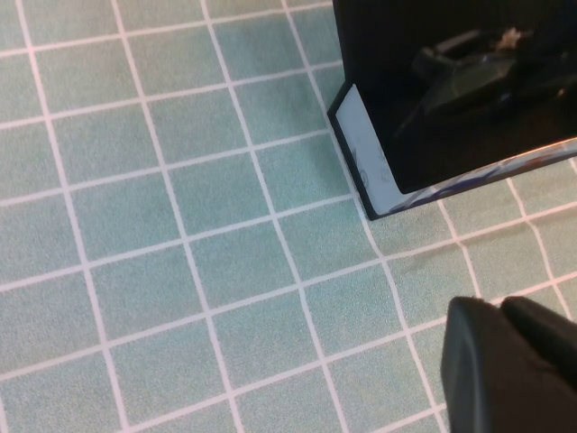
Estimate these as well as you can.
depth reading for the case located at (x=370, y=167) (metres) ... 0.284
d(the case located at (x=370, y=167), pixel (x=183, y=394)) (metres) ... 0.145
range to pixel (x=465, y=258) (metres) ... 0.301
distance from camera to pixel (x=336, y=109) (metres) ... 0.303
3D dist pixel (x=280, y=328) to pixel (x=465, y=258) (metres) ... 0.111
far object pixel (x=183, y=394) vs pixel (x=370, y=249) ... pixel (x=370, y=249)
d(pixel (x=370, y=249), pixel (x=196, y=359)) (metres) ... 0.106
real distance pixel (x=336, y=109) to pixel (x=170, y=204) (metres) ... 0.105
